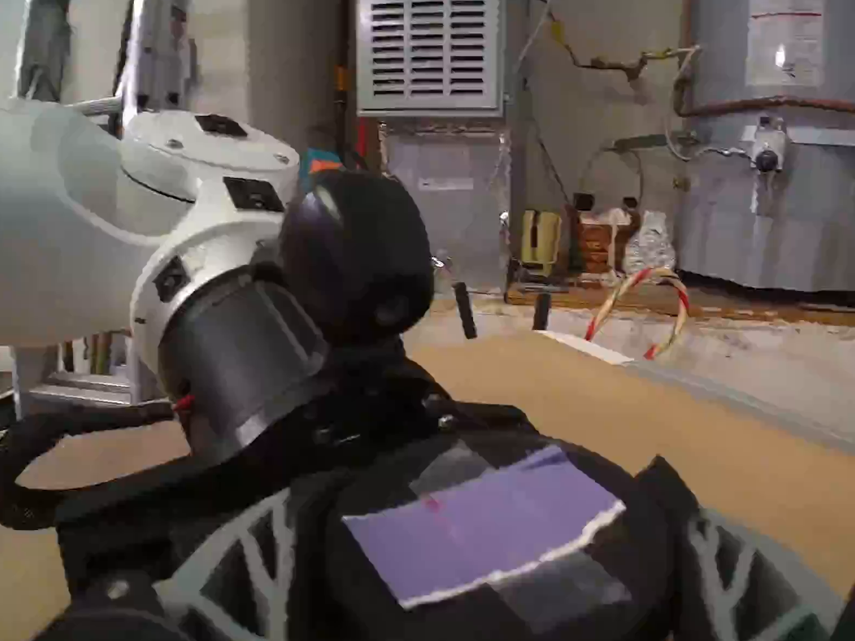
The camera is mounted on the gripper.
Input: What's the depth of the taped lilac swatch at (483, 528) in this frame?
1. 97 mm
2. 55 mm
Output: 1
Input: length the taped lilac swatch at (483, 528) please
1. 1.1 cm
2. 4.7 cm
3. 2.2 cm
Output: 2
